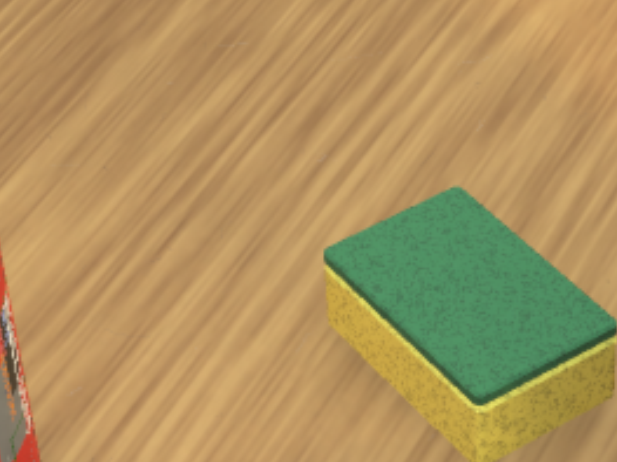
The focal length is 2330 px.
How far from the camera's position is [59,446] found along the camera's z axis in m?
0.778

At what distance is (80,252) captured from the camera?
2.795ft

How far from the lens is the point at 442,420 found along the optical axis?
0.765m

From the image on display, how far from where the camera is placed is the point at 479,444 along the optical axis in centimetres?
75.0

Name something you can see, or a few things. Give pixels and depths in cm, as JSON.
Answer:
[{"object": "sponge", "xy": [470, 324], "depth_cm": 76.0}]

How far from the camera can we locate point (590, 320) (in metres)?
0.759
